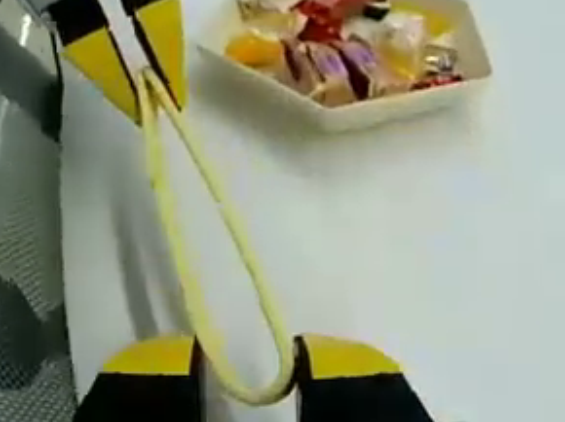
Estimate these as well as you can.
(1) What's the z-distance of the spot at <503, 273> from the camera in cm?
Solution: 17.9 centimeters or so.
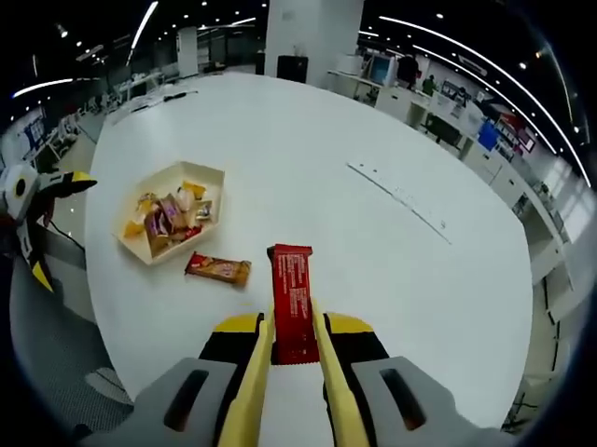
(2) What's the z-distance of the spot at <423, 198> from the camera in cm?
Solution: 38.6 centimeters or so.
